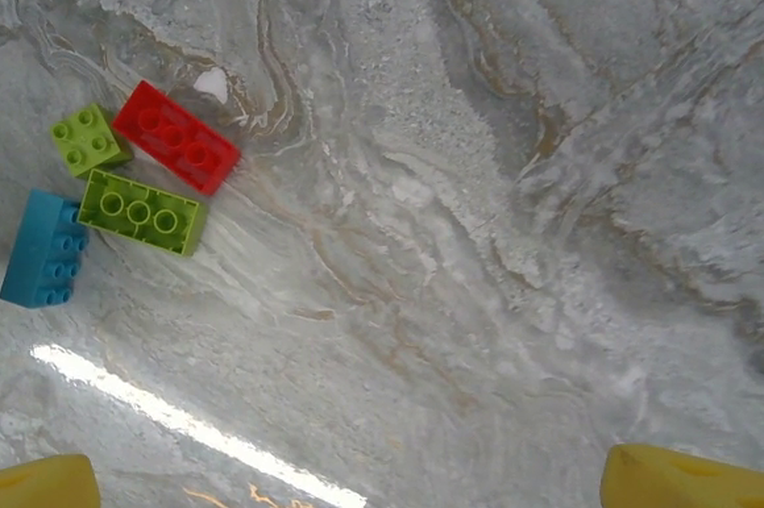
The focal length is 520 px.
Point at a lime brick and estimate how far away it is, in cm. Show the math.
Pixel: (138, 212)
Endpoints: (85, 194), (200, 232)
Size in the image = √((200 - 85)² + (232 - 194)²) = 121 px
Actual size ≈ 6.7 cm
Depth = focal length × actual size / size in the image = 520 × 6.7 / 121 = 28.8 cm
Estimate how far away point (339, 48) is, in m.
0.301
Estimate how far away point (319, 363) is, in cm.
30.8
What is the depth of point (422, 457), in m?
0.308
